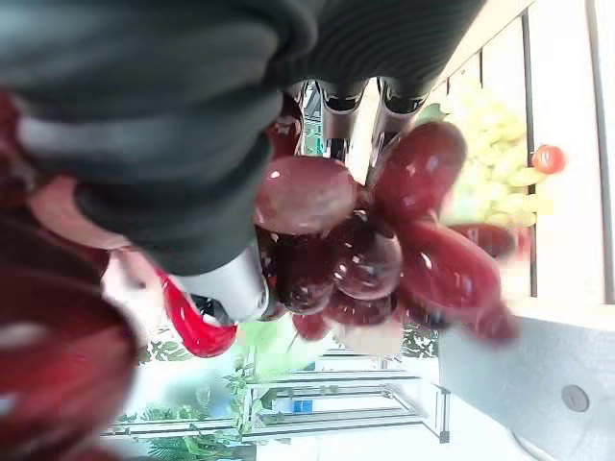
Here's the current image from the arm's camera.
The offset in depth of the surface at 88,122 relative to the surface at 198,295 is -1.7 inches.
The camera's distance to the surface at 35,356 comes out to 3.0 inches.
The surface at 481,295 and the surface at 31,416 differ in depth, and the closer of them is the surface at 31,416.
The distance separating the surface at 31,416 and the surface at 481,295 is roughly 5.5 inches.
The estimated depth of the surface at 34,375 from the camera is 3.0 inches.
